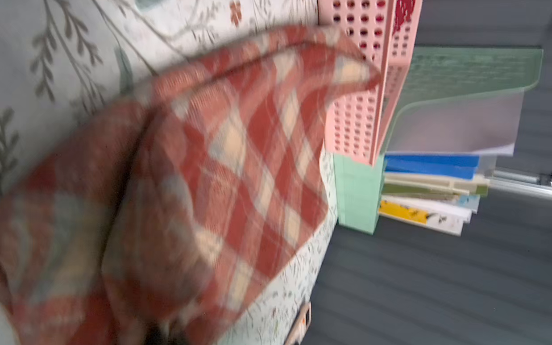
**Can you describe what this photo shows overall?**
A red plaid cloth lies bunched up on a white surface with a leafy botanical print. Beside it are plastic containers in pink and green, along with some books or papers. The view is turned sideways, and a dark grey surface fills the right side.

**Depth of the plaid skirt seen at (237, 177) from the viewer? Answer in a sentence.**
From where the picture was taken, the plaid skirt seen at (237, 177) is about 26.2 cm away.

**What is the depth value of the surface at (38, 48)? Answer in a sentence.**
Seen from the camera, the surface at (38, 48) lies at a depth of 11.0 cm.

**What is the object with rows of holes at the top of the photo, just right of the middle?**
It is a pink plastic basket.

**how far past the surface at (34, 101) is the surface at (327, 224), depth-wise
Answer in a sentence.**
From the viewpoint, the surface at (327, 224) is farther than the surface at (34, 101) by approximately 62.6 cm.

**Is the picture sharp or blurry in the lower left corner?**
Blurry

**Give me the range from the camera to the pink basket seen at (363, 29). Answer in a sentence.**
From the look of it, the pink basket seen at (363, 29) is 37.9 cm from the camera.

